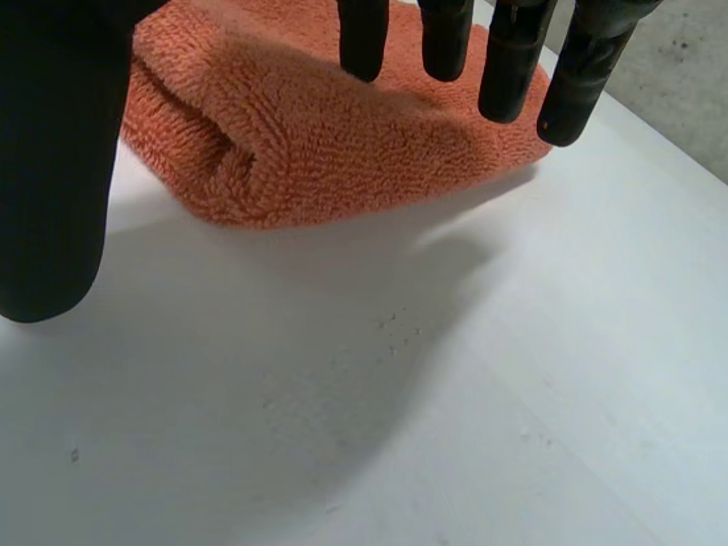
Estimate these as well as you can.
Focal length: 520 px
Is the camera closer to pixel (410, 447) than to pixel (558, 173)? Yes
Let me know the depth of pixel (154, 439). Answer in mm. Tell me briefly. Around 146 millimetres.
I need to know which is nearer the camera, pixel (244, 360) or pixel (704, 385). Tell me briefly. Pixel (244, 360) is closest.
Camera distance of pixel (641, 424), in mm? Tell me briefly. Approximately 240 millimetres.
